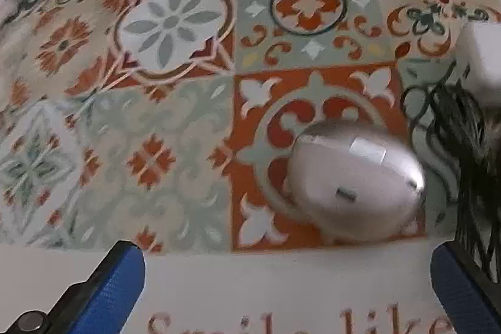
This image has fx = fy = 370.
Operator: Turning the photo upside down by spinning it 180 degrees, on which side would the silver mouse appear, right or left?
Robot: Left
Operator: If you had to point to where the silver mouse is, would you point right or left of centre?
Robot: Right
